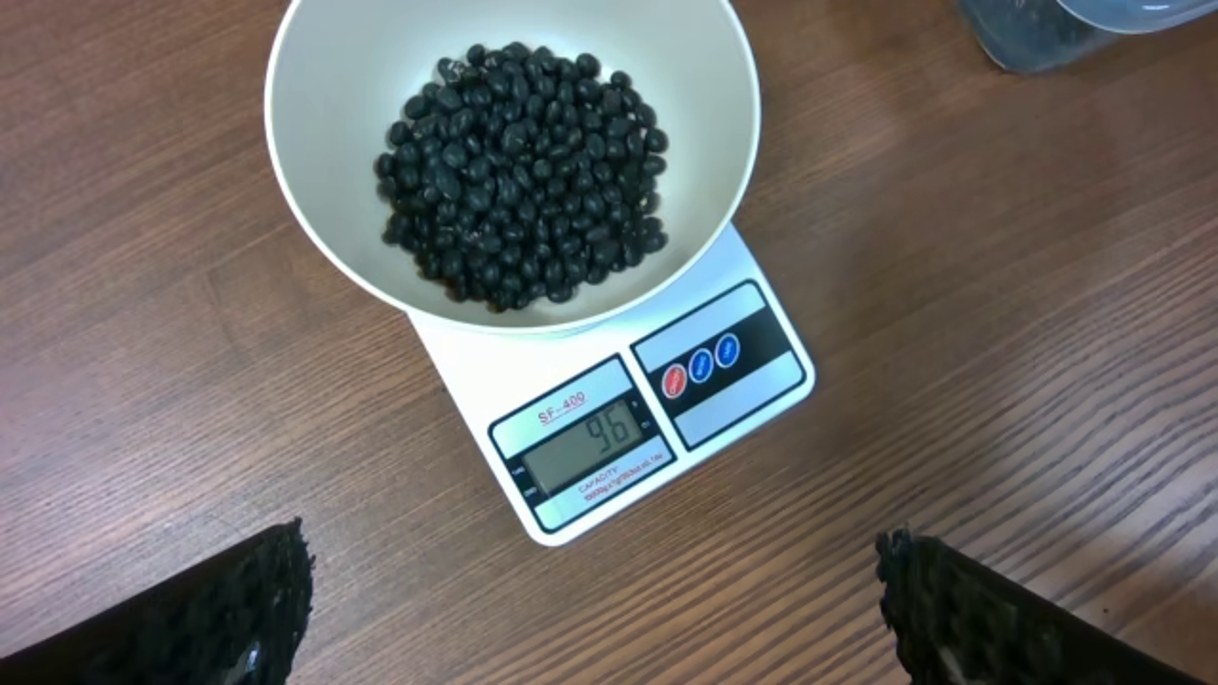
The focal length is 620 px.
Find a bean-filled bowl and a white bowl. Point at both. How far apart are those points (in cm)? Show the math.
Bean-filled bowl: pixel (509, 210), depth ~ 25.6 cm
White bowl: pixel (356, 50), depth ~ 24.0 cm
Gap in the image plane ~ 8.3 cm
Depth gap = 25.6 - 24.0 = 1.6 cm
Distance = sqrt(gap in the image plane**2 + depth gap**2) = sqrt(8.3**2 + 1.6**2) = 8.5 cm
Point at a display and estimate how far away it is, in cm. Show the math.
Pixel: (606, 434)
Opposite edges: (534, 475), (633, 418)
Span in pixels = sqrt((633 - 534)**2 + (475 - 418)**2) = 114 px
Physical span ~ 5.1 cm
Depth = focal length * physical span / span in pixels = 620 * 5.1 / 114 = 27.7 cm
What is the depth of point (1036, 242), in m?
0.33
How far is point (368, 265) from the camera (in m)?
0.22
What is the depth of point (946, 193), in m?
0.33
